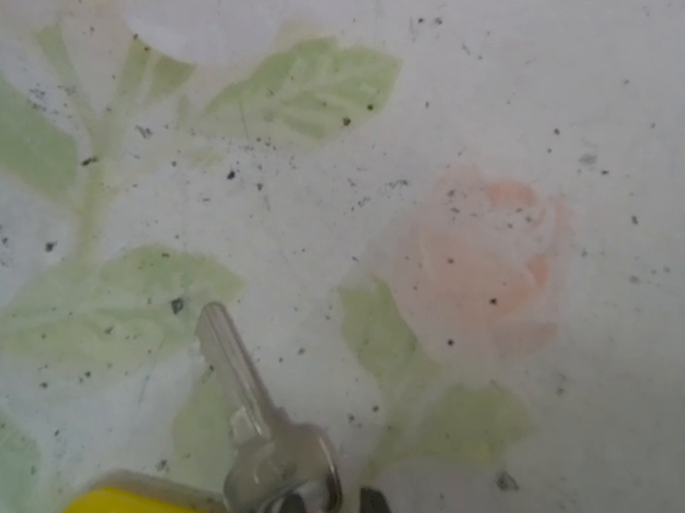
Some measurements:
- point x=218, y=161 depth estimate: 128mm
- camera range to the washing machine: no washing machine visible
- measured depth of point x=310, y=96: 133mm
